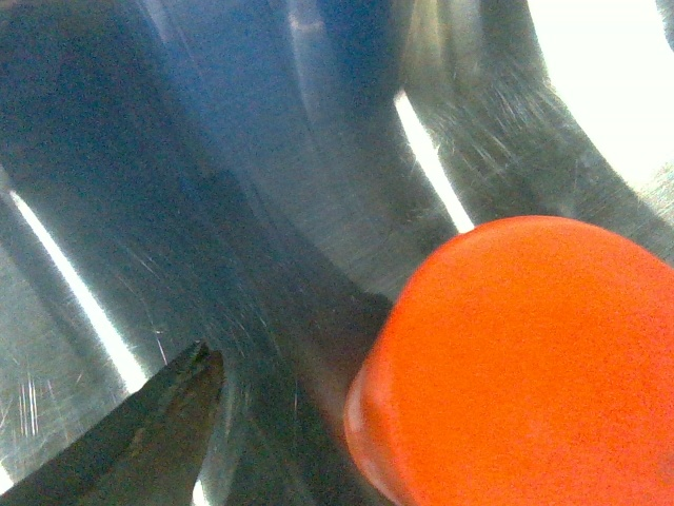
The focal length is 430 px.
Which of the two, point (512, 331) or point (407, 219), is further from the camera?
point (407, 219)

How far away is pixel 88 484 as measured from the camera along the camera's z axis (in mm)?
56

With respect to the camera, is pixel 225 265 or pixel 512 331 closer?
pixel 512 331

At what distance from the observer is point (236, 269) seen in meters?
0.135

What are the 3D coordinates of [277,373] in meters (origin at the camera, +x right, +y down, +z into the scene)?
(-0.020, 0.033, 0.122)

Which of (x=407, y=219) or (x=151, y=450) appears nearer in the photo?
(x=151, y=450)

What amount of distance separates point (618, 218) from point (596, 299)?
10.5 cm

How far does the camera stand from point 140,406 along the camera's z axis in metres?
0.072

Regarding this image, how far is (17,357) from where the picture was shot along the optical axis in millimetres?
117

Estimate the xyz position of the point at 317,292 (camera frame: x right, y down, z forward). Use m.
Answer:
(-0.009, 0.010, 0.134)

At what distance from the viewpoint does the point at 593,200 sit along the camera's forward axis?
15.0cm

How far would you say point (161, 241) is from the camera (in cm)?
13.6

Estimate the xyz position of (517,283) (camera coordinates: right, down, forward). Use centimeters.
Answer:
(2.6, 0.3, 6.5)

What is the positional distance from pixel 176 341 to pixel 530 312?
10.1cm

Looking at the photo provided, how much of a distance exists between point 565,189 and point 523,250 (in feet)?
0.332

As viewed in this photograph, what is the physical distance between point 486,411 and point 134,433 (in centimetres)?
5.3

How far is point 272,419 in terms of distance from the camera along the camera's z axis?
0.117m

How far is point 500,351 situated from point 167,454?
5.8cm

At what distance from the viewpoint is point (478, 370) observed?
2.39 inches

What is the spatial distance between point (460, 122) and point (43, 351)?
0.158 meters

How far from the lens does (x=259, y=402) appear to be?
11.9 centimetres
